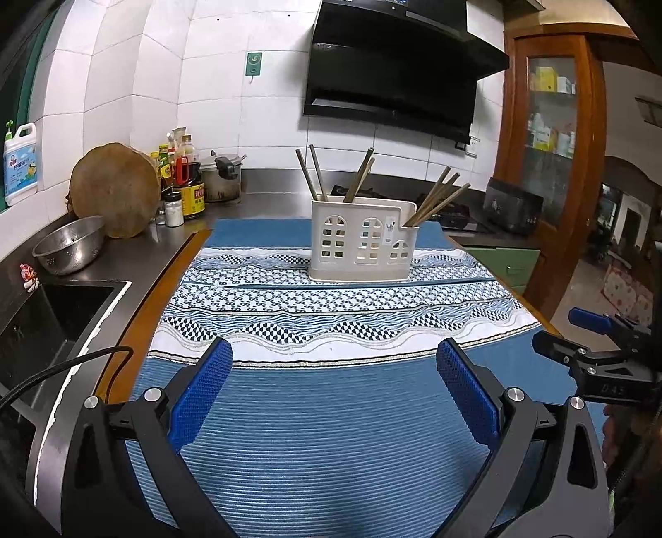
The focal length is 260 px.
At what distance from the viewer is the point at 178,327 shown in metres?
0.315

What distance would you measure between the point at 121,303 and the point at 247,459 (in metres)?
0.383

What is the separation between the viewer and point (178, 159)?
0.669m

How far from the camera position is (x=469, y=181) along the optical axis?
133.4cm

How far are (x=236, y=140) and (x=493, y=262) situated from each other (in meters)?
1.290

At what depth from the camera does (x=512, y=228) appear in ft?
3.341

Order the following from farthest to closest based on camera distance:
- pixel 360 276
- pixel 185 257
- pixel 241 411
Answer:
pixel 185 257
pixel 360 276
pixel 241 411

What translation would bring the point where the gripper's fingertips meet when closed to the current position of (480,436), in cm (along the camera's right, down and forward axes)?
(5.0, 2.3, -6.9)

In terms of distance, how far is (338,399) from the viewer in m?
0.257

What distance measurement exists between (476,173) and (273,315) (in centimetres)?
150.2

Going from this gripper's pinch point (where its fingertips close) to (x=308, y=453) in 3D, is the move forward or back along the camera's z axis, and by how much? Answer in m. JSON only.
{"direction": "forward", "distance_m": 0.064}

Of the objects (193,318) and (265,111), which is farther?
(265,111)

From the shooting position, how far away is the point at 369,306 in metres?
0.413

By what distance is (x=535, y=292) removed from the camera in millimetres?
1081

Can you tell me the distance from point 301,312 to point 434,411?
23.9 centimetres

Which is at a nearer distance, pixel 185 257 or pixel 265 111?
pixel 185 257

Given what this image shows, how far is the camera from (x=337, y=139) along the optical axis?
1.120 metres

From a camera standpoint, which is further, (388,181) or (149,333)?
(388,181)

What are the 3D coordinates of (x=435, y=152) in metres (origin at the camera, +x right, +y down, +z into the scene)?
(0.556, -0.634, 1.223)

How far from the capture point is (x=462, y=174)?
130.9cm

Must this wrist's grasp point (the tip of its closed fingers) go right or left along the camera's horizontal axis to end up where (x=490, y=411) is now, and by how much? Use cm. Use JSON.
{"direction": "right", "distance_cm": 5.0}

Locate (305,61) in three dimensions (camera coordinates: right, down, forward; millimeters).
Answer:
(-135, -960, 895)

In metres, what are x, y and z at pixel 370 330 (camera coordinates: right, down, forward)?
(0.052, 0.091, 0.362)

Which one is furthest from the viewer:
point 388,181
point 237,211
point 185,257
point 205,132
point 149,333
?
point 388,181

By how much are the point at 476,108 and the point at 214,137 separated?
144.1cm

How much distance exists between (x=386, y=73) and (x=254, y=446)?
1329 mm

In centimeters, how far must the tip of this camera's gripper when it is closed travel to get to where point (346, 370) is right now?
18.8
